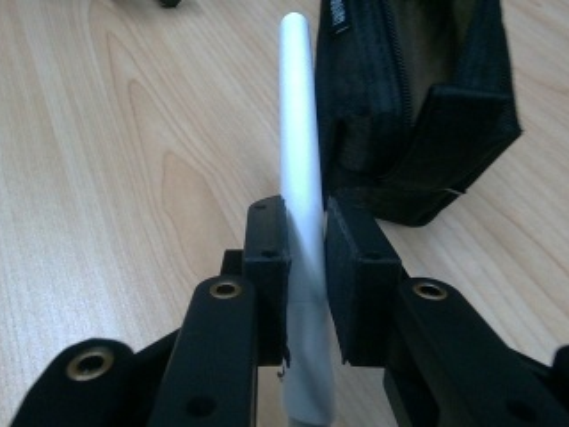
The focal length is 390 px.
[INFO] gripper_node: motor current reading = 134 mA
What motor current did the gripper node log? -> The gripper node logged a motor current of 134 mA.
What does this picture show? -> A black two-fingered gripper is closed around a slim white stick-like object, with an open black zippered pouch beside it on a wood-grain surface.
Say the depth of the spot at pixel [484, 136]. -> 10.5 centimeters
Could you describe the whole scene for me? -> The view looks down past two black gripper fingers with brass-coloured fittings, which are closed on a slim, round-ended white object. An open black pouch with a zipper sits just to its right. Everything is over a light wood-grain surface, and a small dark object peeks in at the top edge.
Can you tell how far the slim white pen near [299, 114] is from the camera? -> 13.1 centimeters
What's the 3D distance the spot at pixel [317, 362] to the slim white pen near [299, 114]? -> 7.9 centimeters
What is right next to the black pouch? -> A slim white stick-like object is right next to the pouch.
